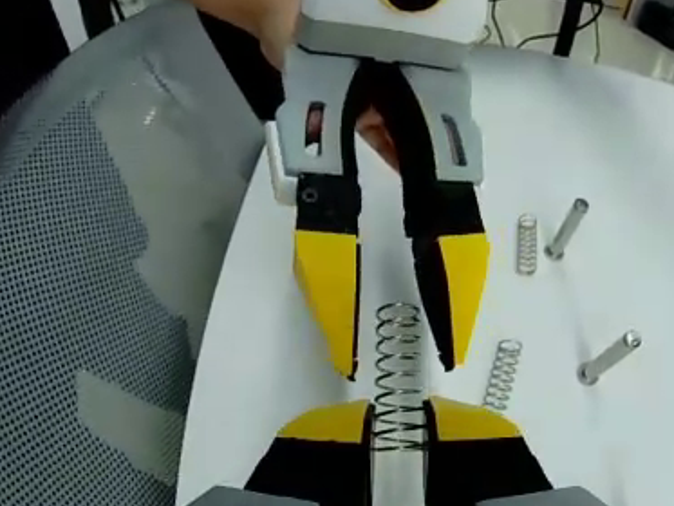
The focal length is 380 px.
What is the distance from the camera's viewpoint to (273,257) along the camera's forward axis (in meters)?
0.280

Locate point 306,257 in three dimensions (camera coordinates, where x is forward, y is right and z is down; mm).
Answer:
(128, -10, 1)

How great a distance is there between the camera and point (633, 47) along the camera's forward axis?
256.7cm

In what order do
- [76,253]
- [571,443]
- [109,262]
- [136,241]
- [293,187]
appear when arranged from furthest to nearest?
1. [136,241]
2. [109,262]
3. [76,253]
4. [571,443]
5. [293,187]

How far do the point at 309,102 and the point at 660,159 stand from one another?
1.508 ft

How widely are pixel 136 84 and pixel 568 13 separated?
2.357 feet

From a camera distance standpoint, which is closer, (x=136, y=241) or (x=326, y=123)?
(x=326, y=123)

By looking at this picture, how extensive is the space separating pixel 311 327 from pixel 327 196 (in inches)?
5.11

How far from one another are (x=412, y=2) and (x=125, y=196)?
22.0 cm

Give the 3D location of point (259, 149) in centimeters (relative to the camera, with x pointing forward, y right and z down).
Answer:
(37.1, -8.0, -10.3)

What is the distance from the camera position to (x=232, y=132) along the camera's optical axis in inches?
13.33

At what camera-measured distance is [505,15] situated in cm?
258.6

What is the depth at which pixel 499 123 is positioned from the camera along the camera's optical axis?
376mm

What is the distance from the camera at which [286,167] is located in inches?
5.29

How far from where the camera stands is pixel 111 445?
18.9 centimetres

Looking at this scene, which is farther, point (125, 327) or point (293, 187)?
point (125, 327)

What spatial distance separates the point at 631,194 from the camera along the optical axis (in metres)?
0.304

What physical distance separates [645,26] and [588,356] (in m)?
5.138

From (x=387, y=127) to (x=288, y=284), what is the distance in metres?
0.136

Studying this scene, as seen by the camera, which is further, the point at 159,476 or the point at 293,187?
the point at 159,476

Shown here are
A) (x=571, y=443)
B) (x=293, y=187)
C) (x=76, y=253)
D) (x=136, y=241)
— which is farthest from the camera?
(x=136, y=241)

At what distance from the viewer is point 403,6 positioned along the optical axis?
0.119m

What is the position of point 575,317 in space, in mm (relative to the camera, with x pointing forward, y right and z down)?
(232, 167, 48)
